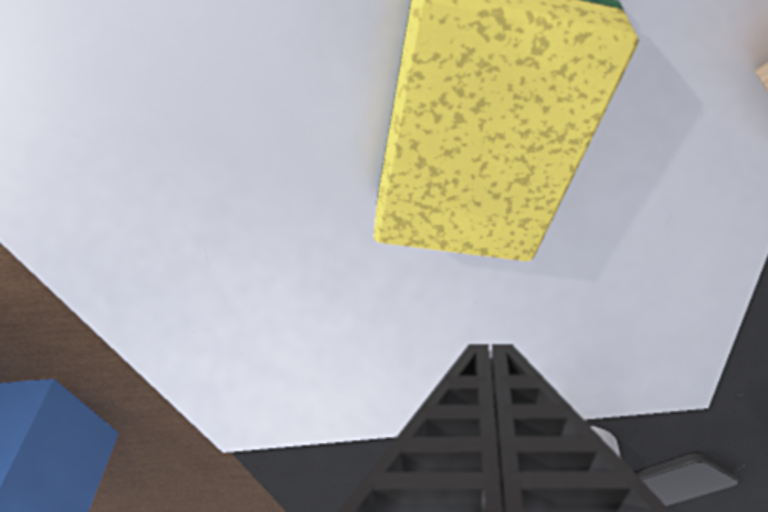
The camera sees the sponge at (493,109) at a depth of 0.179 meters.
The along-axis distance from the fingertips to the phone works out to 0.100 meters.
The fingertips would draw level with the spot at (716,251) after a forward move of 0.106 meters.
Only counting the approach direction, the spot at (761,77) is forward of the fingertip plane by 0.100 meters.
To reach the phone, the hand has to go right.
